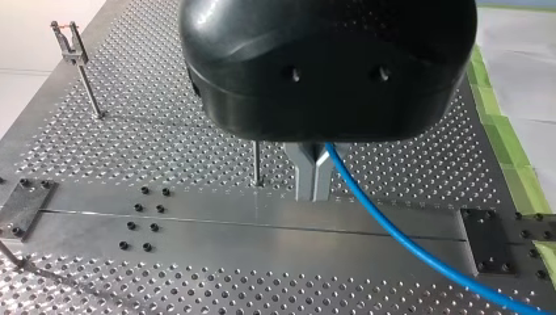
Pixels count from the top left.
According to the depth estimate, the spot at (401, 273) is 50.0 cm from the camera.
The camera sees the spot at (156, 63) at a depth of 78.5 cm.
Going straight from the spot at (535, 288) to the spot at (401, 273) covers 16.7 cm.
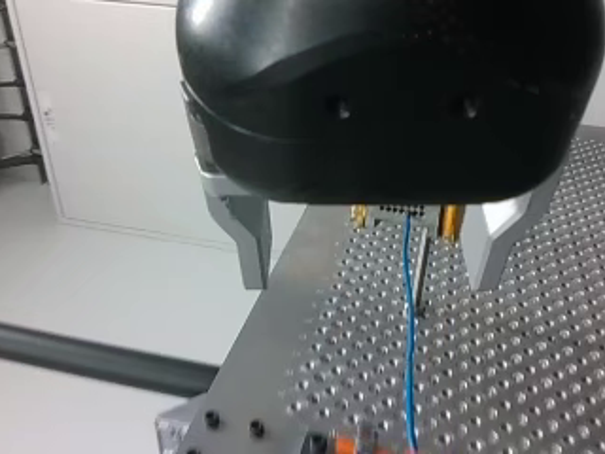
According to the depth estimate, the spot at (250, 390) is 40.2 cm from the camera.
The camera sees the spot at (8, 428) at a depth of 122.1 cm.
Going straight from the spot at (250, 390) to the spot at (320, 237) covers 21.3 cm.
